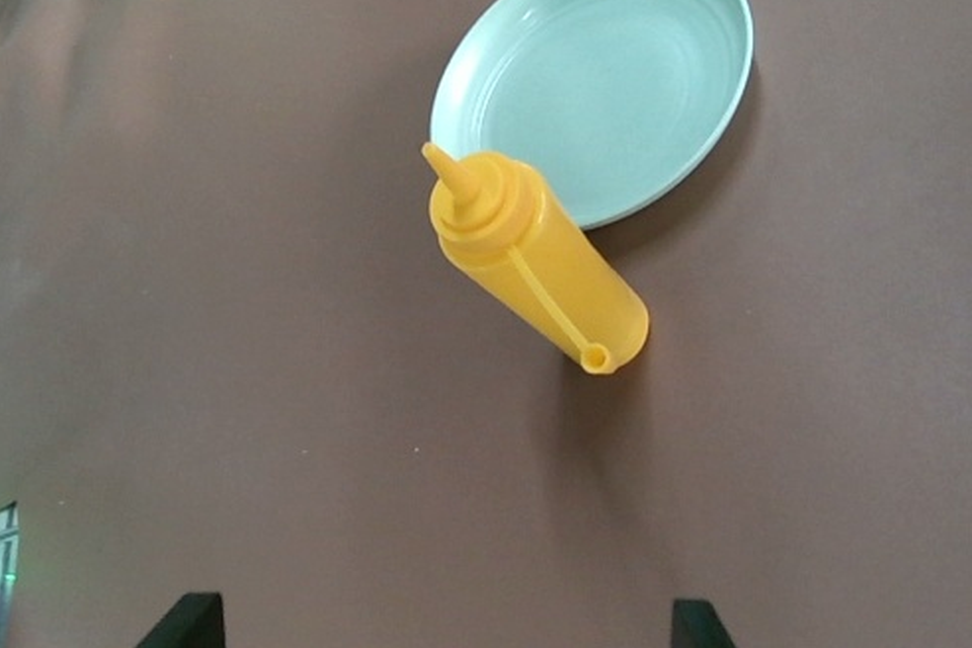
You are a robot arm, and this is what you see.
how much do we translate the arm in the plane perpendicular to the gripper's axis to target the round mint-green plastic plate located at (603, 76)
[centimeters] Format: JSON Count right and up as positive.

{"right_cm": 7.3, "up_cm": 18.1}

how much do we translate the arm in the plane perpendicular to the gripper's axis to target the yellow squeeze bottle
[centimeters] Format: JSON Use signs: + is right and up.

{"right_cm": 1.1, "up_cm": 8.6}

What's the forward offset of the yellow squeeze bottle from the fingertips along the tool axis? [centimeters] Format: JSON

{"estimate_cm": 11.6}

